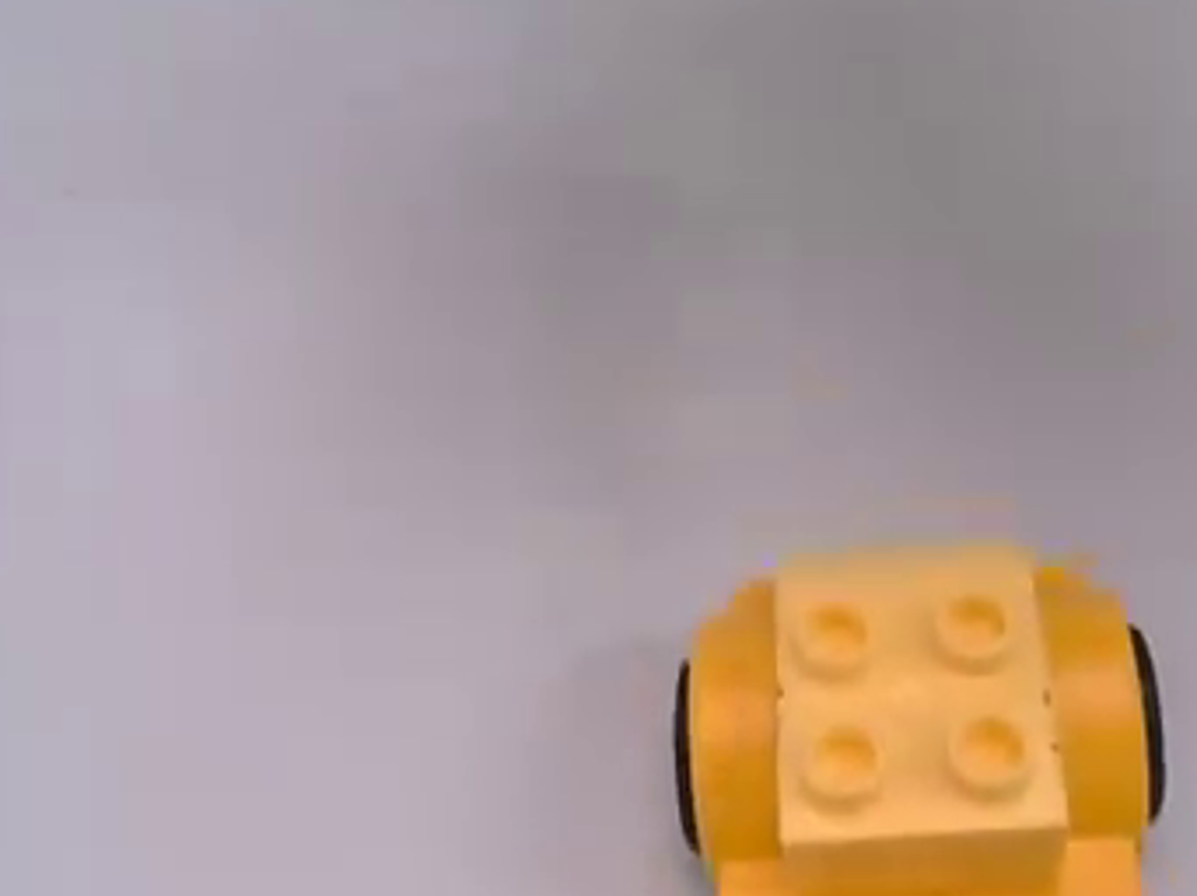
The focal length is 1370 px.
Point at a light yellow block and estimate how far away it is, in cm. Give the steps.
Location: (918, 761)
Edges: (913, 549), (927, 892)
Size in the image = √((927 - 913)² + (892 - 549)²) = 343 px
Real size ≈ 4.2 cm
Distance from the camera = focal length · real size / size in the image = 1370 · 4.2 / 343 = 16.8 cm
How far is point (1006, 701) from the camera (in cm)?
15.7
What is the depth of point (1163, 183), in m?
0.257
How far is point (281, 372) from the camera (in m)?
0.256
